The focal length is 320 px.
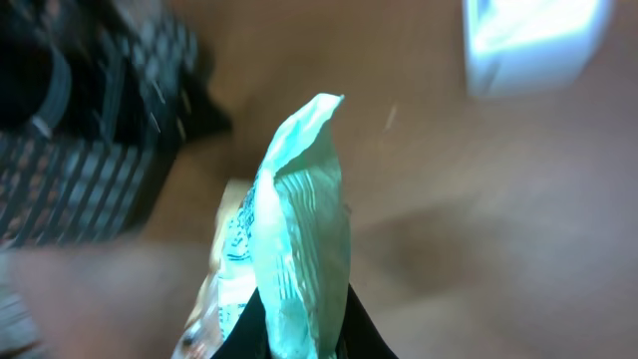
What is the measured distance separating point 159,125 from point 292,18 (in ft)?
0.788

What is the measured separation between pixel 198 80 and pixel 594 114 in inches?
19.02

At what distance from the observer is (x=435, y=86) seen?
0.332m

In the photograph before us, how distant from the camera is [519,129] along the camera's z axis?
28.7cm

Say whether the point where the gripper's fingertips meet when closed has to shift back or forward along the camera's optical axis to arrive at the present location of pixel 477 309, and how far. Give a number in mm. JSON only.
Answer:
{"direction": "forward", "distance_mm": 181}

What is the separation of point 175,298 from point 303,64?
0.366 meters

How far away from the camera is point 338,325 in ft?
0.227

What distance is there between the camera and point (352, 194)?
13.88 inches

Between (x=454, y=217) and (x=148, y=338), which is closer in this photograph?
(x=454, y=217)

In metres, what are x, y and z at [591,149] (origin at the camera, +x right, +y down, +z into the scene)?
(0.223, -0.023, 0.259)

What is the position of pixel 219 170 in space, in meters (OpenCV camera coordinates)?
(-0.137, -0.011, 0.459)

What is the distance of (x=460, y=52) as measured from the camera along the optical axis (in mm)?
328

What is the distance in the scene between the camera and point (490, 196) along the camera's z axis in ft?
0.944

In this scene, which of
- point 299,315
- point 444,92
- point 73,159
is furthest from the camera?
point 73,159

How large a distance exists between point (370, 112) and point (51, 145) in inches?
14.08

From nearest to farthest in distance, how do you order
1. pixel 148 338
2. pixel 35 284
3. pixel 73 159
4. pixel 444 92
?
pixel 444 92
pixel 73 159
pixel 148 338
pixel 35 284

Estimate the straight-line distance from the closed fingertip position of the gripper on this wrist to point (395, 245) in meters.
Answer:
0.240

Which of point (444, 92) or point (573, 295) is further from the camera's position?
point (444, 92)

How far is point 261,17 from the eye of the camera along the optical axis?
484 millimetres

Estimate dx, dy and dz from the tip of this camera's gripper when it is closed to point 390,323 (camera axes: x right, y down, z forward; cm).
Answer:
(7.1, 10.4, 21.2)

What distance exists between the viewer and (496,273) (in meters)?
0.274

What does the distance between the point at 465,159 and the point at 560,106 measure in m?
0.088

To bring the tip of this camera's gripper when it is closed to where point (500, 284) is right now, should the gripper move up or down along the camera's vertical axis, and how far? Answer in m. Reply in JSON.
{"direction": "down", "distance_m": 0.055}

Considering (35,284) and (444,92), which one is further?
(35,284)

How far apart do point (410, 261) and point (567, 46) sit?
8.71 inches

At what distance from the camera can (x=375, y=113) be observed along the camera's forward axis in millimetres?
359

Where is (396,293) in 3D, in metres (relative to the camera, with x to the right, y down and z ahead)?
(0.077, 0.111, 0.310)
